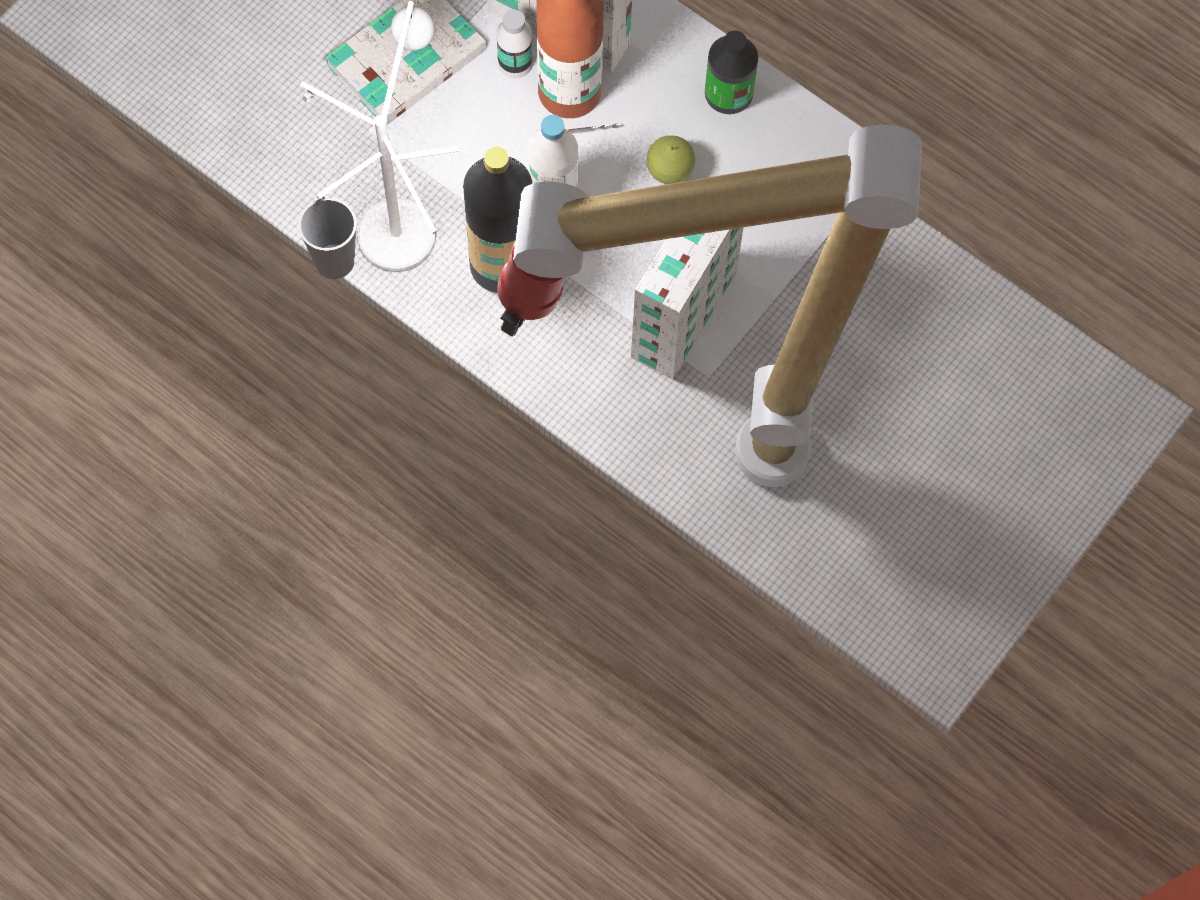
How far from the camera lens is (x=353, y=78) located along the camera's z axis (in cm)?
353.6

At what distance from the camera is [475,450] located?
4089mm

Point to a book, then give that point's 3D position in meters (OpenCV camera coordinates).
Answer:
(416, 69), at (-0.253, -0.524, 3.543)

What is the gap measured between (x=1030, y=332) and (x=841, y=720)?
2.575ft

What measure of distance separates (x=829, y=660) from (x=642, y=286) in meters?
0.971

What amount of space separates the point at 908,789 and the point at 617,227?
1458 mm

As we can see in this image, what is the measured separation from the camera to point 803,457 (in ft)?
10.953

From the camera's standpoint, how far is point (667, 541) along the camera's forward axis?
13.251 ft

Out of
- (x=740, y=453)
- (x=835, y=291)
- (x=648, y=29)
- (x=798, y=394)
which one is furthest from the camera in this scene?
(x=648, y=29)

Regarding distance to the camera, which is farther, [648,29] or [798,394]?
[648,29]

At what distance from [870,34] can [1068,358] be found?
3.652ft

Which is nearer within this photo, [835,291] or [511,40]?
[835,291]

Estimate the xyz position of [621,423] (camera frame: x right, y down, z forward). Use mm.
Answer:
(28, -35, 3390)

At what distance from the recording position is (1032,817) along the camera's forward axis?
389.1 cm

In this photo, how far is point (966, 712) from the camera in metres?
3.947

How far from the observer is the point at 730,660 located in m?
3.972

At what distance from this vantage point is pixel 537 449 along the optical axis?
409.1 cm

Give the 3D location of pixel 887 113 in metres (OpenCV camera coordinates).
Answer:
(0.482, -0.564, 4.311)
